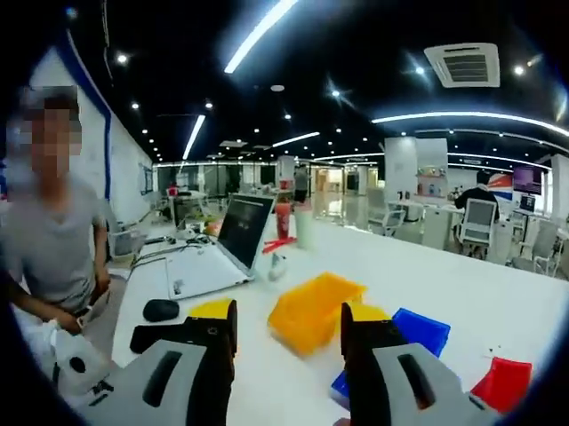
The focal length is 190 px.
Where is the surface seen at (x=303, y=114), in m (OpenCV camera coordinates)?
(0.323, -2.185, 3.640)

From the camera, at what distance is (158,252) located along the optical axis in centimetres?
68.5

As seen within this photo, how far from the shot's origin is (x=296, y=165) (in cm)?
496.9

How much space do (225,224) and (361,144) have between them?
5.115 meters

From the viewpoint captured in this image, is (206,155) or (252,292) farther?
(206,155)

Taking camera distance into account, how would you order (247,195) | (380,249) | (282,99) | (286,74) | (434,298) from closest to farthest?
1. (434,298)
2. (247,195)
3. (380,249)
4. (286,74)
5. (282,99)

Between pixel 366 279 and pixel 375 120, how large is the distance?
13.540 feet

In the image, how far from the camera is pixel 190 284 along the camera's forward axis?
0.466 m

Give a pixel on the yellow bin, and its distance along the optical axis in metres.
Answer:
(313, 311), 0.303 metres

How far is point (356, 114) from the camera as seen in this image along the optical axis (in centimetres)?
341.1

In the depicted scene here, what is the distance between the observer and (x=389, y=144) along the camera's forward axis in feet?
14.113

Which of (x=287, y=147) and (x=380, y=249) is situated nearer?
(x=380, y=249)

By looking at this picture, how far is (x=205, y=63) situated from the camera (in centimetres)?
179.0

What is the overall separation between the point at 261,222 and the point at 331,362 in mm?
414

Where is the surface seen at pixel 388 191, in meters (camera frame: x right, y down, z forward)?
(2.619, -0.612, 4.381)

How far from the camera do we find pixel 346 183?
478.0 centimetres

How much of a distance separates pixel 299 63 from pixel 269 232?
7.991 ft

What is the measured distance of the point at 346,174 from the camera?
4.780 meters
